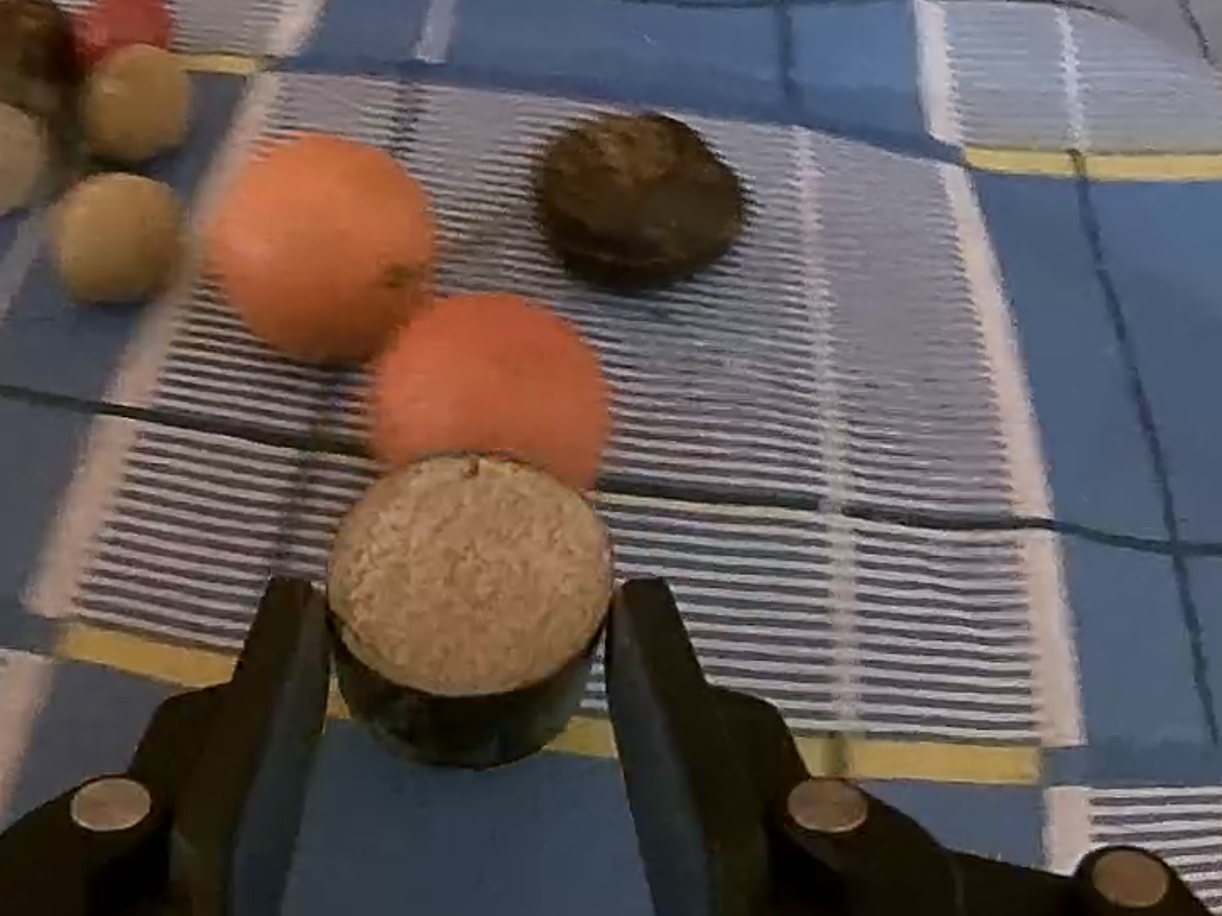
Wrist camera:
Q1. If x runs from the photo's left edge rightward, is the dark round fruit @ column 641, row 200's x minus the small red fruit @ column 125, row 22's x negative?
(1) no
(2) yes
A1. (1)

Q2. Suppose a calibration error shifted a marker from the dark round fruit @ column 641, row 200 to the small red fruit @ column 125, row 22. In which direction is the shift, right or left?
(1) right
(2) left
A2. (2)

